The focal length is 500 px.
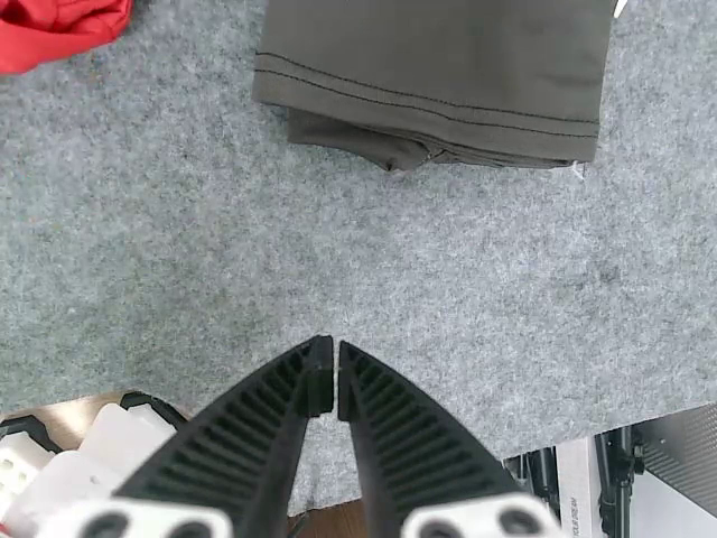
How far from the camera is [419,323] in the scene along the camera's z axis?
27.5cm

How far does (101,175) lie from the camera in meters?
0.225

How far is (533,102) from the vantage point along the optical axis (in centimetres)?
22.7

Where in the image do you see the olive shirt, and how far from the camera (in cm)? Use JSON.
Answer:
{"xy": [448, 57], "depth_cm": 22.5}

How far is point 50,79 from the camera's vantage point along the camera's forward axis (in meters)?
0.213

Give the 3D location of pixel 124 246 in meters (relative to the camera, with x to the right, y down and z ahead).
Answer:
(-0.113, -0.011, 0.233)

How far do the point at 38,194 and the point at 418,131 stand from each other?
16.8cm

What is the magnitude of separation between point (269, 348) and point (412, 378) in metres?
0.081

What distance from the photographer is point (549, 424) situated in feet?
1.008

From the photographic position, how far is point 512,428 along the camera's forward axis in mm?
301

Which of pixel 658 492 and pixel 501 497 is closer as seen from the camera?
pixel 501 497

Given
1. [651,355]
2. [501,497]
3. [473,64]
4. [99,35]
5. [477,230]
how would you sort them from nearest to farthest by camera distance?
1. [501,497]
2. [99,35]
3. [473,64]
4. [477,230]
5. [651,355]

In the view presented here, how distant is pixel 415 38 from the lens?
222mm

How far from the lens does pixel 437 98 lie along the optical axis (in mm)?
226

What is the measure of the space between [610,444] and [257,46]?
3.700 ft

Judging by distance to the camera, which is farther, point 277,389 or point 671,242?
point 671,242

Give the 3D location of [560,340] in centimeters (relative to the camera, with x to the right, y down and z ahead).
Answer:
(11.2, 4.1, 29.7)

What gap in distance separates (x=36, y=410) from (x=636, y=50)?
35.4 centimetres
